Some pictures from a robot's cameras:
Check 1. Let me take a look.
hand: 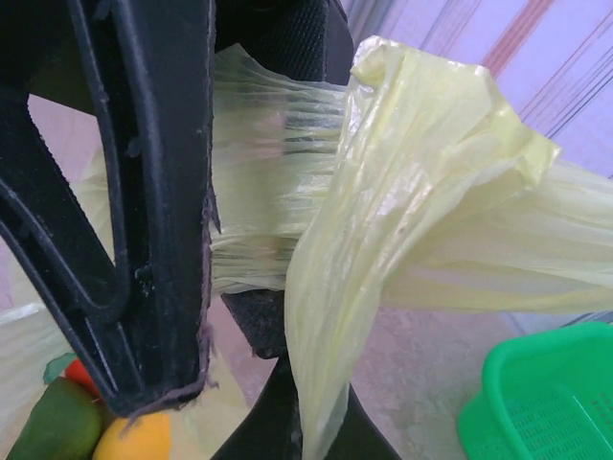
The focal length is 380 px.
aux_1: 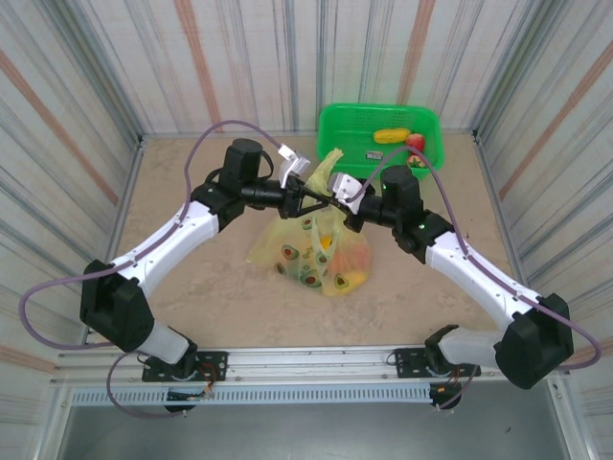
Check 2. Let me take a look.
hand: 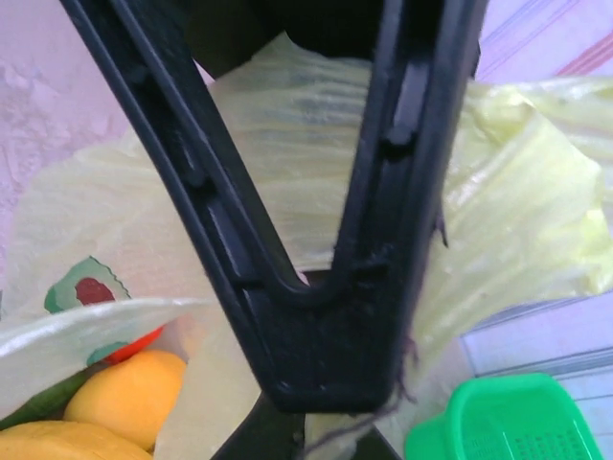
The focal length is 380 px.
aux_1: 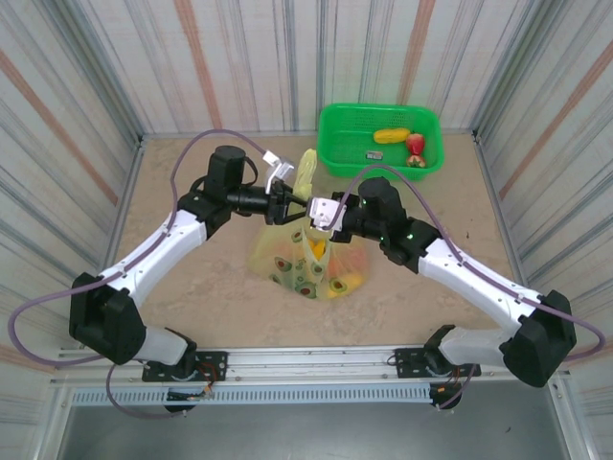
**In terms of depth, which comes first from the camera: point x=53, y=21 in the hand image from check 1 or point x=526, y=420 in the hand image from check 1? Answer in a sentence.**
Of point x=53, y=21 in the hand image from check 1 and point x=526, y=420 in the hand image from check 1, the lower depth value goes to point x=53, y=21 in the hand image from check 1.

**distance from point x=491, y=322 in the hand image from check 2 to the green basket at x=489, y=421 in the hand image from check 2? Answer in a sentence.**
The 3D distance between point x=491, y=322 in the hand image from check 2 and the green basket at x=489, y=421 in the hand image from check 2 comes to 13.8 centimeters.

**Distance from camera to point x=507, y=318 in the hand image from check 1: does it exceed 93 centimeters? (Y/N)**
N

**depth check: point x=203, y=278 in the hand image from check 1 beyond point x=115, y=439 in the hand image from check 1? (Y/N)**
N

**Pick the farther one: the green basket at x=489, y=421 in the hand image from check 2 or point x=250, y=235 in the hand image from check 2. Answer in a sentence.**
Of the green basket at x=489, y=421 in the hand image from check 2 and point x=250, y=235 in the hand image from check 2, the one farther from the camera is the green basket at x=489, y=421 in the hand image from check 2.

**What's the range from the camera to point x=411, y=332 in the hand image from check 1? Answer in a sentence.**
Point x=411, y=332 in the hand image from check 1 appears at a camera distance of 44.6 centimeters.

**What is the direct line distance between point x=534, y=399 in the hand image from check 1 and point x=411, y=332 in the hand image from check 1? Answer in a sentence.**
Measured point to point, point x=534, y=399 in the hand image from check 1 and point x=411, y=332 in the hand image from check 1 are 16.2 centimeters apart.

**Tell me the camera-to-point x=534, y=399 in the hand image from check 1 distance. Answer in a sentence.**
The camera is separated from point x=534, y=399 in the hand image from check 1 by 43.9 centimeters.

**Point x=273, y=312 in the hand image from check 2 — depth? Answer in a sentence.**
The distance between the lens and point x=273, y=312 in the hand image from check 2 is 6.5 centimeters.

